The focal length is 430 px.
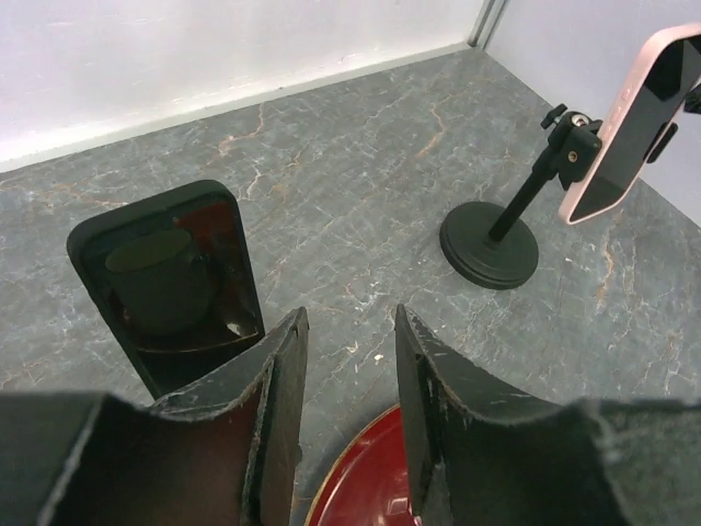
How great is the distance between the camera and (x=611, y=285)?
1.604 ft

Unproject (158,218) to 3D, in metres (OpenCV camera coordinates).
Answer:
(-0.087, -0.020, 0.188)

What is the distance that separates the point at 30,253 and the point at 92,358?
121 mm

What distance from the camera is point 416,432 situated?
0.098 meters

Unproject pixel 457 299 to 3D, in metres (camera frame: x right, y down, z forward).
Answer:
(0.102, 0.036, 0.436)

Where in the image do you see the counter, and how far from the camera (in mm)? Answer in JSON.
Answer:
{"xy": [363, 164], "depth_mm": 518}

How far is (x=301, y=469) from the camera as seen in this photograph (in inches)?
12.73

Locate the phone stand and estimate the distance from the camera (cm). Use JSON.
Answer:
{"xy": [486, 247], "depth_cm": 46.1}

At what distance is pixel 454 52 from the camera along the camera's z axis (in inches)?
28.51

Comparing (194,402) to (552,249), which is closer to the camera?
(194,402)

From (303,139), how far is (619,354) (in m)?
0.423

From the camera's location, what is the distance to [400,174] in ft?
1.709

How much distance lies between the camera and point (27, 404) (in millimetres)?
35

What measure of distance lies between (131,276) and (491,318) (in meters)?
0.340

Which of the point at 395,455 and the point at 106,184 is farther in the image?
the point at 106,184

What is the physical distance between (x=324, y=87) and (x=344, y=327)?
0.359 metres

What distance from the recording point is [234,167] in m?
0.476

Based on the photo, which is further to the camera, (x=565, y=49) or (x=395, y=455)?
(x=565, y=49)

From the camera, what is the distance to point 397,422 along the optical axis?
342mm
